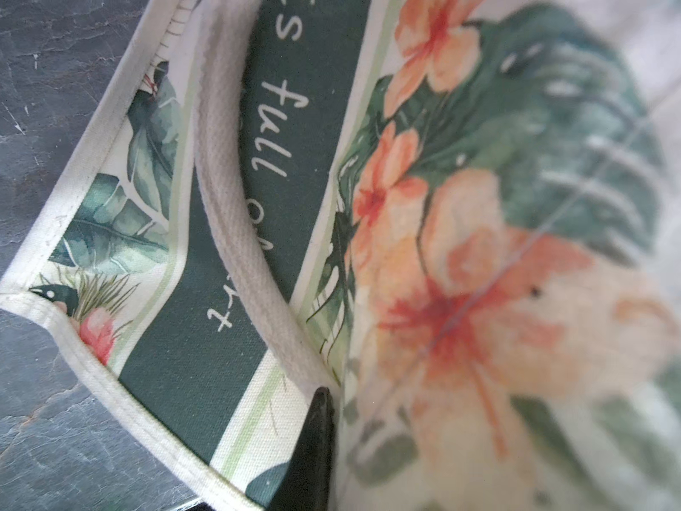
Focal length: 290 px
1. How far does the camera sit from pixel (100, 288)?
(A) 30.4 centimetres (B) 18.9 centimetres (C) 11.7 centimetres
B
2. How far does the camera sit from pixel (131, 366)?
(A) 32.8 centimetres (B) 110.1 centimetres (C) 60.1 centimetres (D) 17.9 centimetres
D
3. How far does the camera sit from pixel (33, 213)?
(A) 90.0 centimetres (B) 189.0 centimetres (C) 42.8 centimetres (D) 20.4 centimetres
D
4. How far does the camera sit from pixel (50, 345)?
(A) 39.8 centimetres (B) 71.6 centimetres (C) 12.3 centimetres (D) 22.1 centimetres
D
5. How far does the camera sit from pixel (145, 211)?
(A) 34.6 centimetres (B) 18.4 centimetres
B
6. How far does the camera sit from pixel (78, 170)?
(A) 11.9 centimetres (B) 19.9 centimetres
B
